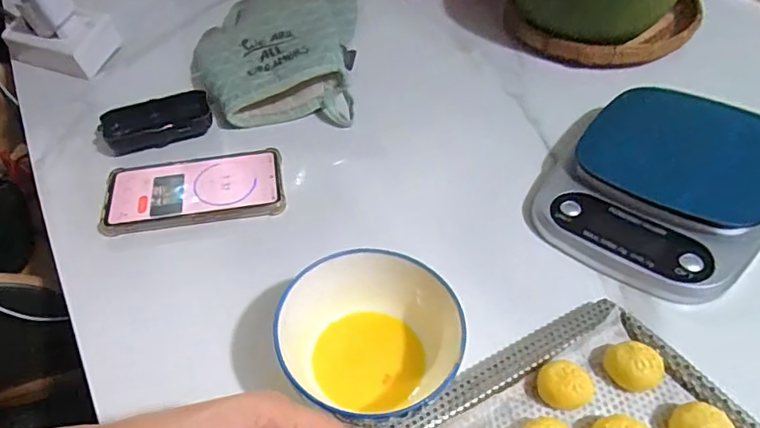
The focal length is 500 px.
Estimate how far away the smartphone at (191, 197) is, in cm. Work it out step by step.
Opposite edges: (103, 205), (283, 181)
Real span parallel to the image plane ≈ 16.4 cm
Span in the image = √((283 - 103)² + (205 - 181)²) = 182 px
Depth = focal length · real span / span in the image = 500 · 16.4 / 182 = 45.1 cm
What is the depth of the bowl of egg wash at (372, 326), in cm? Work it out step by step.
Opposite edges: (273, 336), (467, 336)
Real span parallel to the image plane ≈ 12.3 cm
Span in the image = 467 - 273 = 194 px
Depth = focal length · real span / span in the image = 500 · 12.3 / 194 = 31.7 cm
